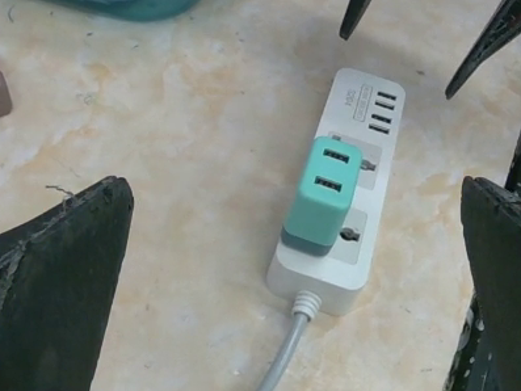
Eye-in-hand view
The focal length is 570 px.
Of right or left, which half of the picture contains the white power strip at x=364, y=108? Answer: right
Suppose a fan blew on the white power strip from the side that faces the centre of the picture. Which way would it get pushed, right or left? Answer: right
